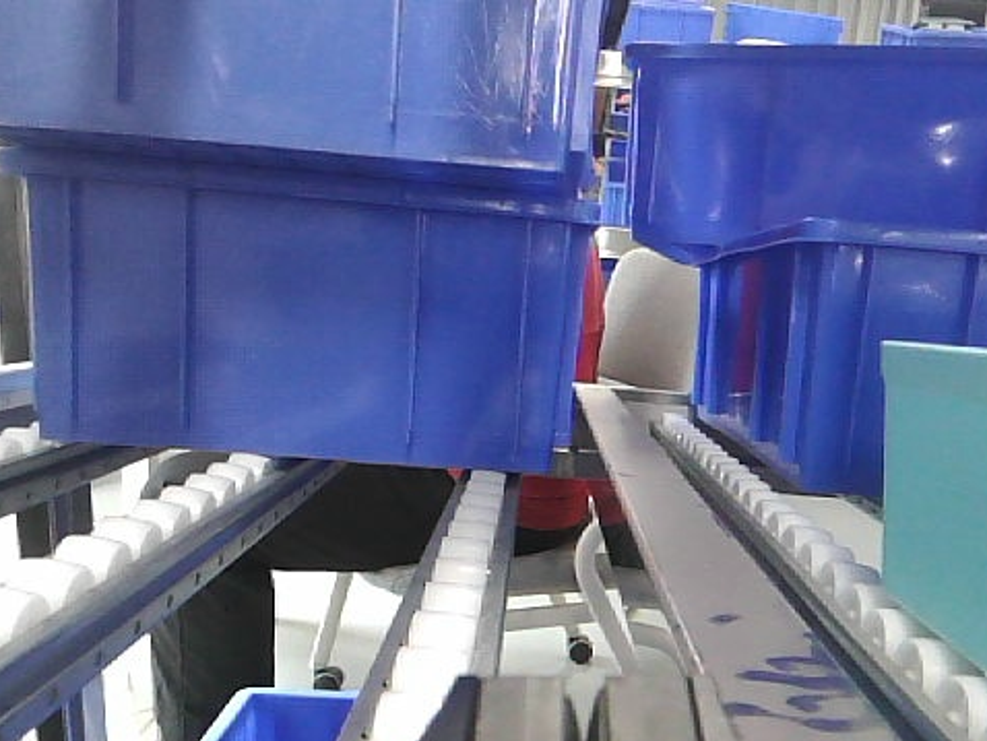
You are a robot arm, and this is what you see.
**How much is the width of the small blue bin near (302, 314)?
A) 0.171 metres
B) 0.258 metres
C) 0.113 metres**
A

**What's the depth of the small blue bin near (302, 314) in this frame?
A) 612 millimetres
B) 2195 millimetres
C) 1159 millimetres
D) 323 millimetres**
A

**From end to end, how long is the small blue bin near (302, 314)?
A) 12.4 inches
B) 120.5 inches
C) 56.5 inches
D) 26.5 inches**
A

